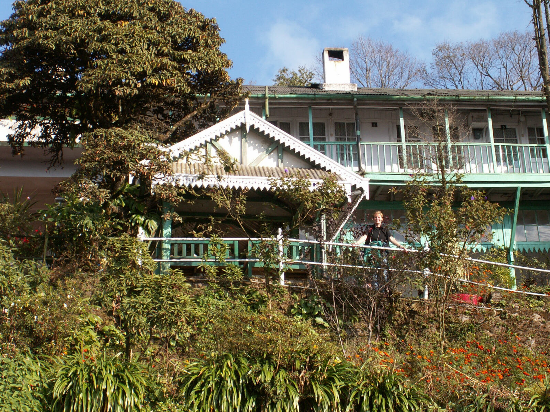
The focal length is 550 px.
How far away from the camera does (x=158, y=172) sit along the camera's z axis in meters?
10.5

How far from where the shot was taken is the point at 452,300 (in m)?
10.1

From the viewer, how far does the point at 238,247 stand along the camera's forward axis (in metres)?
10.7

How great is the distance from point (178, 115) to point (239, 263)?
4376mm

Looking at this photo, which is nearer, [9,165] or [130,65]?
[130,65]

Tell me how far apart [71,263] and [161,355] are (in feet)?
8.90

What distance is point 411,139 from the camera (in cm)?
1584

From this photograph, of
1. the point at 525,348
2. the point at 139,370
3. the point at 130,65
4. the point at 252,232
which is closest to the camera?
the point at 139,370

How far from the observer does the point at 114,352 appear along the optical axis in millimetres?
8125

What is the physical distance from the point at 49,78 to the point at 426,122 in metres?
9.66

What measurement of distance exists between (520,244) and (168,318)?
11.6m

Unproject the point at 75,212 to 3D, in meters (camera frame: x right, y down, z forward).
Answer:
(-3.69, 0.11, 10.24)

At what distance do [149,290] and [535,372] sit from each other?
5.83 metres

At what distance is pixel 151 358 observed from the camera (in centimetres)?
802

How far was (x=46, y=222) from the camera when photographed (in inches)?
420

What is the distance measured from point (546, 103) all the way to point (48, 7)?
13.2 meters

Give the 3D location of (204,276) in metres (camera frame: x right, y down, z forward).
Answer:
(-1.35, 1.35, 10.60)

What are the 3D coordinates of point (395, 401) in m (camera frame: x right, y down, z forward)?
(1.60, 2.60, 7.36)

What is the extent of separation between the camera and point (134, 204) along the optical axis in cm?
1114

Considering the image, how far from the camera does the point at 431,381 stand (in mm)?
7902

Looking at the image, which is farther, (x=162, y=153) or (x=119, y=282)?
(x=162, y=153)

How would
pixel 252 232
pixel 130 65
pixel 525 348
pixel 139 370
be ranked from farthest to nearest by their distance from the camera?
1. pixel 252 232
2. pixel 130 65
3. pixel 525 348
4. pixel 139 370
